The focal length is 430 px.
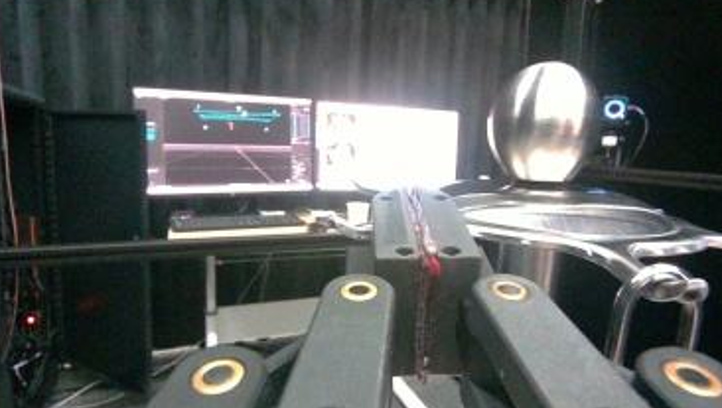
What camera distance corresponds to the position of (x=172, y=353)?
76.24 inches

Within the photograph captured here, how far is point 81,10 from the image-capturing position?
165.5 cm

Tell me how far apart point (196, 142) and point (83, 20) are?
0.753 metres

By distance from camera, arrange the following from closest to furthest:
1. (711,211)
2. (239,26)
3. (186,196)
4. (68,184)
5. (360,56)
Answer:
(711,211) < (186,196) < (68,184) < (239,26) < (360,56)

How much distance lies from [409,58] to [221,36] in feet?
2.934

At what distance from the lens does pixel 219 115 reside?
4.781 ft

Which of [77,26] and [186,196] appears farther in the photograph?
[77,26]

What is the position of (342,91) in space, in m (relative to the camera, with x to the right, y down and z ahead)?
(-0.088, -0.537, 2.056)

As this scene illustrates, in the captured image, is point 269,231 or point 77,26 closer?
point 269,231

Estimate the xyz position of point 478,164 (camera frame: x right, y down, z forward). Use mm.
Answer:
(655, -219, 2376)

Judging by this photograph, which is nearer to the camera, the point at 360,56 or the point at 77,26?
the point at 77,26

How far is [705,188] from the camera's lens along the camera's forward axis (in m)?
1.042

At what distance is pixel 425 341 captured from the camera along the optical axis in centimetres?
8.7

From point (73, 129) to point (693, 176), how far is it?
1.920 meters

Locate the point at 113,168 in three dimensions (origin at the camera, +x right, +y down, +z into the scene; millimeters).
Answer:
(-823, -118, 1437)

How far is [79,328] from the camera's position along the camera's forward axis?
1687 millimetres

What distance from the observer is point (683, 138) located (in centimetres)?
113.6

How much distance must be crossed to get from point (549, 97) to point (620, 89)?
142.0 centimetres

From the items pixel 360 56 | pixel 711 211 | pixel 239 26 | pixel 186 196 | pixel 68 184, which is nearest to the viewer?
pixel 711 211

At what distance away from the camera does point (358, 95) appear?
6.842 ft

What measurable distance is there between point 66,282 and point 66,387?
0.420 m

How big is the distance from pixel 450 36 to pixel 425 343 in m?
2.370

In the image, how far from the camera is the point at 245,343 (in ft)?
5.244
